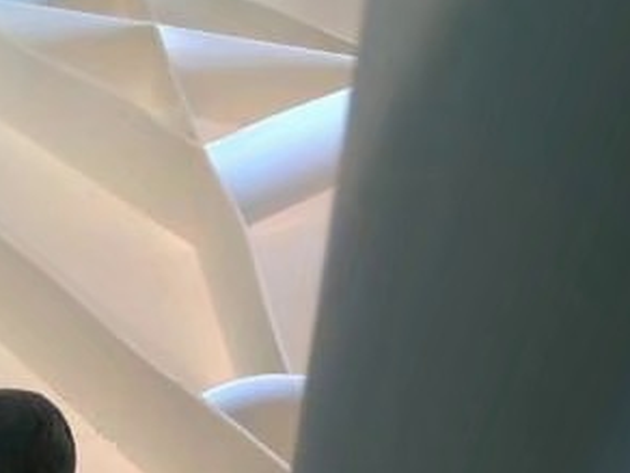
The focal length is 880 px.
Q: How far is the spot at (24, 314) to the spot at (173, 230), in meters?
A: 0.058 m.
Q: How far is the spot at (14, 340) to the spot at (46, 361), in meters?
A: 0.011 m.
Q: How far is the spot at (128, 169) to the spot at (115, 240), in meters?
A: 0.025 m.
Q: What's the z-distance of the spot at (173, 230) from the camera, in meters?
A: 0.220 m.
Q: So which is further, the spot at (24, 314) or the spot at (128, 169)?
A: The spot at (128, 169).
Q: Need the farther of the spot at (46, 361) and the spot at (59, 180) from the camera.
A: The spot at (59, 180).
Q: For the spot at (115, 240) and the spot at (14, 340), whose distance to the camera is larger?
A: The spot at (115, 240).
